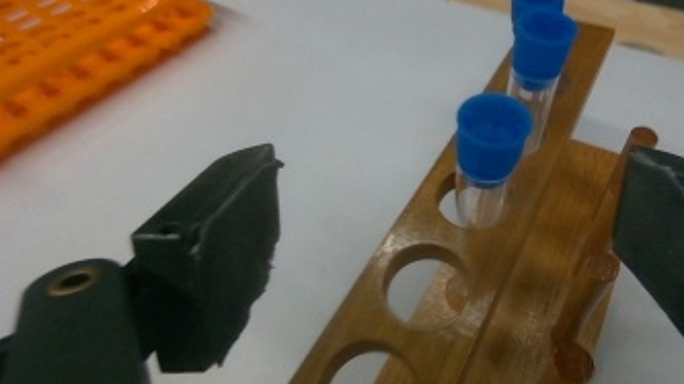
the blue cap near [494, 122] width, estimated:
0.014m
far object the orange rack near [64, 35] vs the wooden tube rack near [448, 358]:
The orange rack
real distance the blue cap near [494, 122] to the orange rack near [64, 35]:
0.330m
